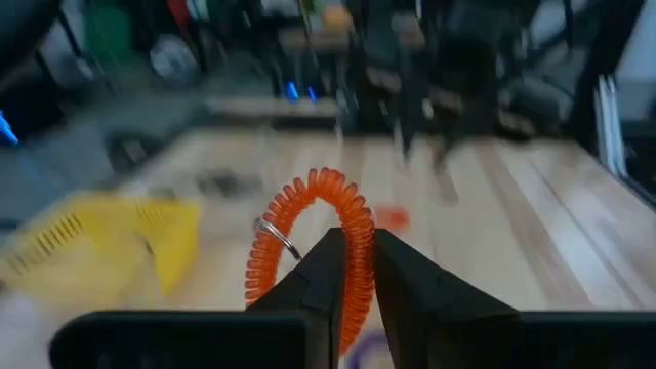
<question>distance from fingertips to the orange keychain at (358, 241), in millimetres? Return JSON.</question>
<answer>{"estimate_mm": 9}</answer>
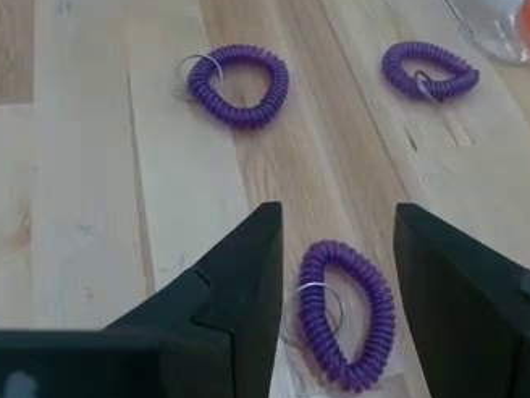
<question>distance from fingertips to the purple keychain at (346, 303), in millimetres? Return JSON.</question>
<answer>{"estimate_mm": 112}</answer>
